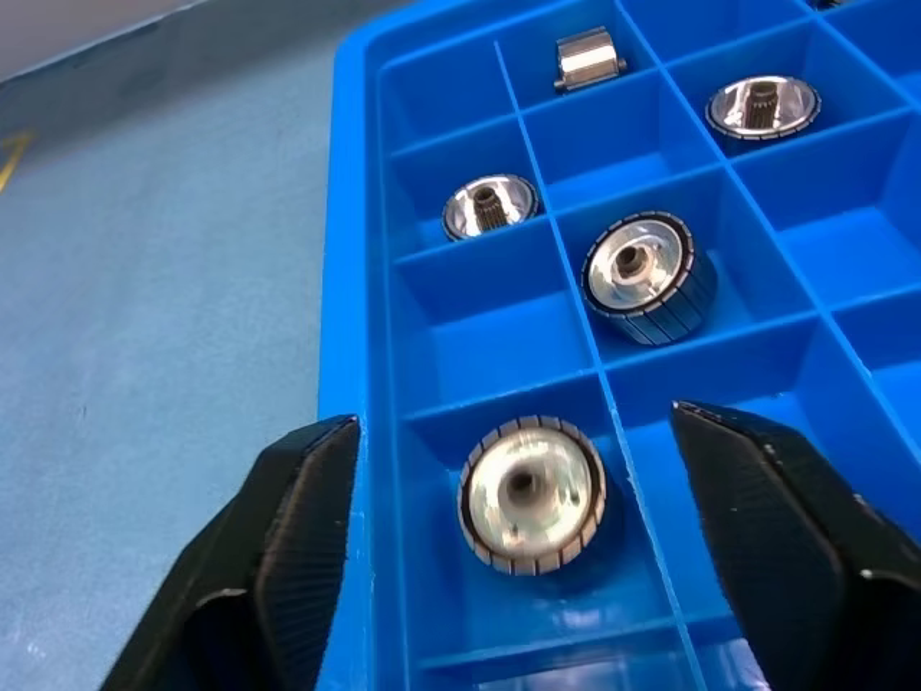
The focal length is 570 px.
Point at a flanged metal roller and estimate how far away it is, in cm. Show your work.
Position in the image: (533, 493)
Endpoints: (532, 416), (532, 575)
Apparent size = 575 − 416 = 159 px
Real size ≈ 3.8 cm
Depth = focal length × real size ÷ apparent size = 570 × 3.8 ÷ 159 = 13.6 cm
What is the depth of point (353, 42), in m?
0.23
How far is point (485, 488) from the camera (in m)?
0.14
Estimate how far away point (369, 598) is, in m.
0.11
